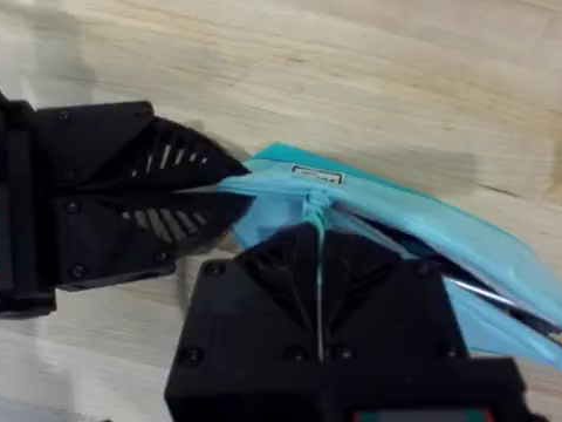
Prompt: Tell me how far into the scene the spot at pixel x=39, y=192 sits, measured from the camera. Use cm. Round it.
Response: Maybe 20 cm.

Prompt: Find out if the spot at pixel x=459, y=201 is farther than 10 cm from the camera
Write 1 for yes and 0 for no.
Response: 1

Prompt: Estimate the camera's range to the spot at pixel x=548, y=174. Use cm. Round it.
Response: Approximately 30 cm.

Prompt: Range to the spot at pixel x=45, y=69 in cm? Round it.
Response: 32 cm.

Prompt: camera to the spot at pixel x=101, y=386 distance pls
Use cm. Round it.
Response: Depth: 31 cm.

